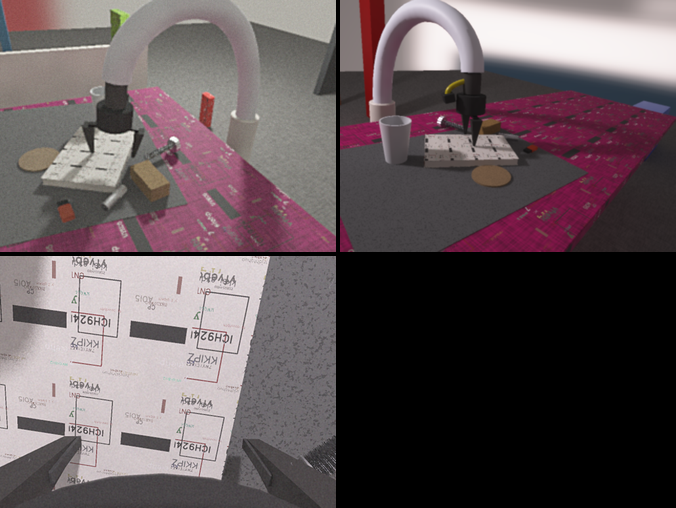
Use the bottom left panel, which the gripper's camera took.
| estimated depth of the spot at pixel (288, 265) | 113 mm |
| the book near (125, 359) ↔ the spot at pixel (255, 309) distance | 67 mm |
| estimated depth of the book near (125, 359) | 111 mm |
| distance the spot at pixel (14, 298) to the spot at pixel (281, 441) | 168 mm |
| point-to-point distance the spot at pixel (309, 406)–the spot at pixel (234, 397) | 53 mm |
| real distance the spot at pixel (288, 265) to the spot at pixel (234, 430) | 96 mm |
